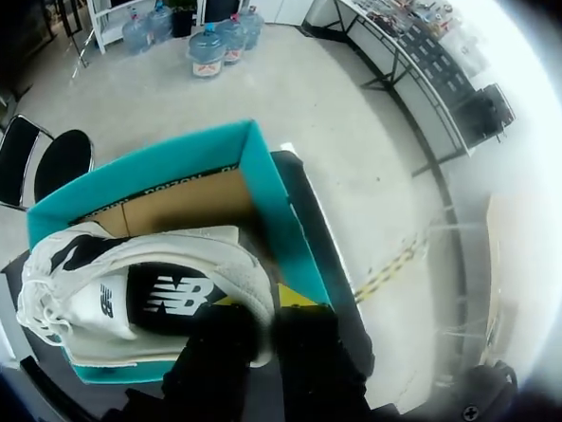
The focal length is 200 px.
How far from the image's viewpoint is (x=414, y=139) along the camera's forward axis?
195.8 cm

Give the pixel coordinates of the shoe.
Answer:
(141,286)

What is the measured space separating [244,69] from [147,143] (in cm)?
104.0

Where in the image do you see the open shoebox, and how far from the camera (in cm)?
[152,173], 25.8 cm

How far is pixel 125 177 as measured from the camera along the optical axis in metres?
0.228

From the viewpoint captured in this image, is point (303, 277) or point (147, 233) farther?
point (147, 233)

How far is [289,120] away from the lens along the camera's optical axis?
1413 millimetres

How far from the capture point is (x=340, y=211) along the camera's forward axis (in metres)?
1.379

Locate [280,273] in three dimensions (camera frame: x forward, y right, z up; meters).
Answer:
(0.363, -0.001, -0.117)

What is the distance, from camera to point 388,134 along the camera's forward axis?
178.2 centimetres

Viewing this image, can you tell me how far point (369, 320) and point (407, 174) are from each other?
1435 mm

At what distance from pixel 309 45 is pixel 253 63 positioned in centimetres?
95.4

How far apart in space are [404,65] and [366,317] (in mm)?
2767

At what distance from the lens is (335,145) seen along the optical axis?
4.921ft

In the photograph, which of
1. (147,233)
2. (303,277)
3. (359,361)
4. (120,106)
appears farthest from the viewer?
(120,106)

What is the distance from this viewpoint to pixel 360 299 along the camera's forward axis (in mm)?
1300

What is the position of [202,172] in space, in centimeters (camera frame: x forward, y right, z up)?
(33.7, -14.1, 7.0)

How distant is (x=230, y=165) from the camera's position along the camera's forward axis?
1.180ft

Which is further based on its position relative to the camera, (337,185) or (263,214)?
(337,185)
